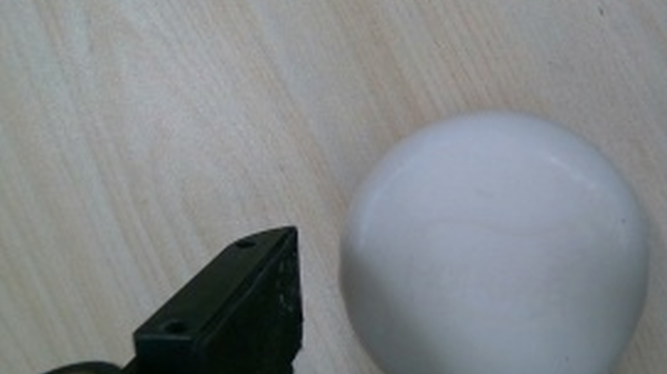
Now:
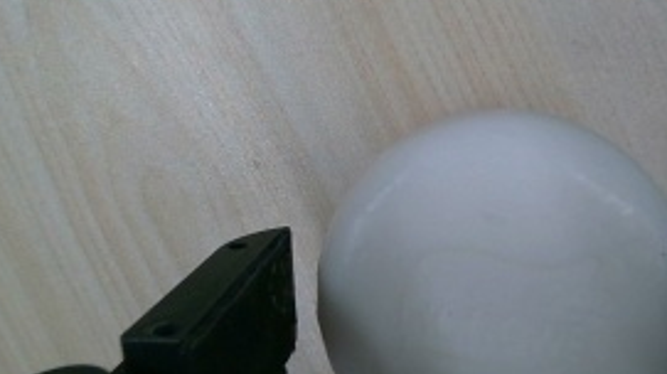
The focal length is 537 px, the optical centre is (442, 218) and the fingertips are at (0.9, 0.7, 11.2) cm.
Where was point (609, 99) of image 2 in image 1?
[580, 110]
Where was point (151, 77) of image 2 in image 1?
[193, 96]
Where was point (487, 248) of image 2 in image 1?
[480, 217]
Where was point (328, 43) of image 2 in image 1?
[344, 65]
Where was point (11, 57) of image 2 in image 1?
[74, 81]
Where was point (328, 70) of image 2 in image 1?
[344, 88]
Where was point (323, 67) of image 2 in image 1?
[339, 86]
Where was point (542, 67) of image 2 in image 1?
[524, 84]
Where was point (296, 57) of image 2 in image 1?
[317, 78]
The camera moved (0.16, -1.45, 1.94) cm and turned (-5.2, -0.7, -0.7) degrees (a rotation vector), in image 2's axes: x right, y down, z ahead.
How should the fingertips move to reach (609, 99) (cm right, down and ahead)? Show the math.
In image 1: (580, 110)
Lens distortion: small
With the camera's turn undone = (580, 110) rotated by (5.2, 0.7, 0.7) degrees = (592, 60)
Disparity in y = 60 - 99 = -39 px
Pixels from centre = 60 - 218 = -158 px
Depth = (focal length * move down - pixels from centre * move ahead) / disparity = (537 * (-1.45) - (-158) * 1.94) / (-39) = (-778.65 - (-306.52)) / (-39) = -472.13 / (-39) = 12.1 cm
Right of the camera = (x - centre x) * depth / focal length = (609 - 442) * 12.1 / 537 = 3.8 cm
Down from the camera = (y - centre y) * depth / focal length = (99 - 218) * 12.1 / 537 = -2.7 cm
Offset = (right, down, depth) - fingertips = (3.8, -2.7, 12.1) - (0.9, 0.7, 11.2) = (2.9, -3.4, 0.9) cm
Between the fingers? no
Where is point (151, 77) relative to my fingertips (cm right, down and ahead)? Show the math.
In image 1: (193, 96)
Lens distortion: small
With the camera's turn undone = (193, 96) rotated by (5.2, 0.7, 0.7) degrees = (197, 41)
Disparity in x = 197 - 151 = 46 px
Pixels from centre = 197 - 442 = -245 px
Depth = (focal length * move right - pixels from centre * move ahead) / disparity = (537 * 0.16 - (-245) * 1.94) / 46 = (85.92 - (-475.3)) / 46 = 561.22 / 46 = 12.2 cm
Right of the camera = (x - centre x) * depth / focal length = (151 - 442) * 12.2 / 537 = -6.6 cm
Down from the camera = (y - centre y) * depth / focal length = (77 - 218) * 12.2 / 537 = -3.2 cm
Offset = (right, down, depth) - fingertips = (-6.6, -3.2, 12.2) - (0.9, 0.7, 11.2) = (-7.5, -3.9, 1.0) cm
Between the fingers? no
